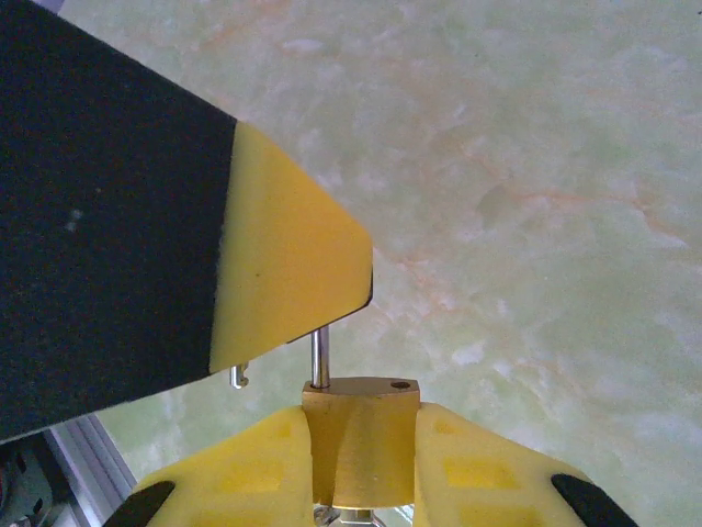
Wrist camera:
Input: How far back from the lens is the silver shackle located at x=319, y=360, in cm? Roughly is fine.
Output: 9 cm.
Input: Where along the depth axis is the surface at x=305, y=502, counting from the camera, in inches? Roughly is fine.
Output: 2 in.
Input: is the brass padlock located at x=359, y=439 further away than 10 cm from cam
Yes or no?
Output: No.
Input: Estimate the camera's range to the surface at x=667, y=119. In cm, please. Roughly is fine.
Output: 16 cm.
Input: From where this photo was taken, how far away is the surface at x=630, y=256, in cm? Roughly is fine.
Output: 16 cm.
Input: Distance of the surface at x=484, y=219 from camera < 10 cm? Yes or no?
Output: No.
